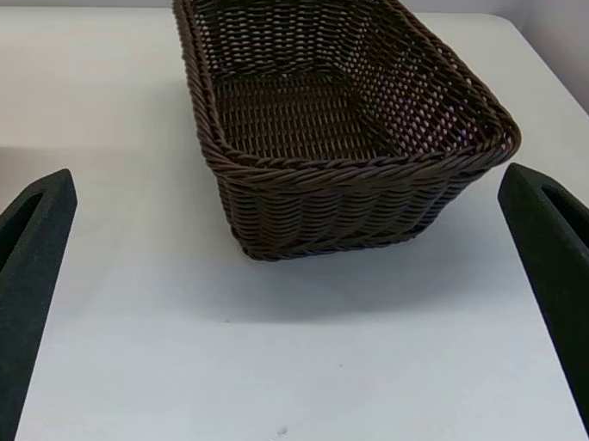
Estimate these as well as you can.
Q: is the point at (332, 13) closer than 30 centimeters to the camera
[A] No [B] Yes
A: A
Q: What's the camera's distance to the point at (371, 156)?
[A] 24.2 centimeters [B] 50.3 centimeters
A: B
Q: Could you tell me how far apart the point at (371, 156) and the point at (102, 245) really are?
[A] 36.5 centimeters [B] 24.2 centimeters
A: B
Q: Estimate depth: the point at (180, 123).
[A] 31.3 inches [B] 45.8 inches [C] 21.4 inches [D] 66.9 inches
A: C
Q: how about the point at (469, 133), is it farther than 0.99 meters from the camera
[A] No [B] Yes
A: A
